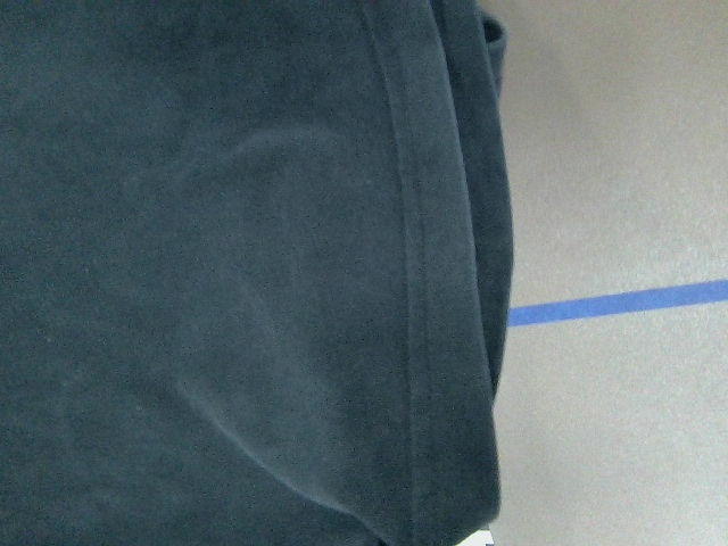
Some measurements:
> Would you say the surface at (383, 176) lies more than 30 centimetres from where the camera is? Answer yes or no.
no
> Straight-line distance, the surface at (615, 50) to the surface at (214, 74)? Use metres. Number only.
0.144
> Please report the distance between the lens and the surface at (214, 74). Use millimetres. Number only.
197
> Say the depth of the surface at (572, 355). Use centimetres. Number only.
24.5
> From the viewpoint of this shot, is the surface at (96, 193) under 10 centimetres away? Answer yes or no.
no
